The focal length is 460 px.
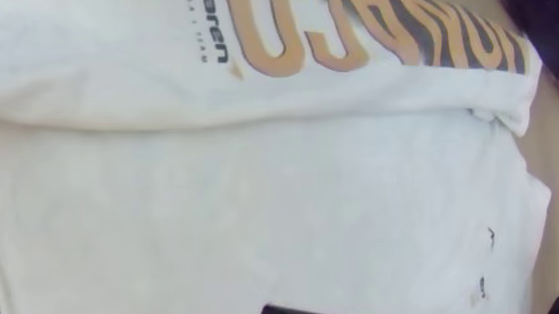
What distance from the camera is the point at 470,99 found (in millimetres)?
405

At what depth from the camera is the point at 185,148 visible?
0.850ft

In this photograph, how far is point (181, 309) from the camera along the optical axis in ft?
0.804

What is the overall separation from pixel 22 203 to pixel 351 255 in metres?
0.224

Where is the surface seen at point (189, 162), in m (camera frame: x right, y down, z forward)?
(-0.051, 0.003, 0.259)

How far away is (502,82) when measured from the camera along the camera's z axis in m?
0.425

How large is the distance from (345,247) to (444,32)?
0.691ft

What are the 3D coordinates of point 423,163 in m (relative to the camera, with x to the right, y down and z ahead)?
(0.127, 0.003, 0.392)

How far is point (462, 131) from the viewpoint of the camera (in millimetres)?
441

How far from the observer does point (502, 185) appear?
1.580 ft

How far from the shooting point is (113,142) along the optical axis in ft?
0.769

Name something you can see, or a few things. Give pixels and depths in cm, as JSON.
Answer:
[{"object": "t-shirt", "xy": [161, 231], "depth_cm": 24.4}]

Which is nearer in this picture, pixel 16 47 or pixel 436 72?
pixel 16 47

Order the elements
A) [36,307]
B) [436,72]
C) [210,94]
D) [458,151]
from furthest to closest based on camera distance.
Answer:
[458,151]
[436,72]
[210,94]
[36,307]

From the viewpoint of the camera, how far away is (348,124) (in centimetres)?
34.0

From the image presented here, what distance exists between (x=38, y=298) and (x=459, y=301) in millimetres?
372

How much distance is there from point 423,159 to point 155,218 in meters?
0.247
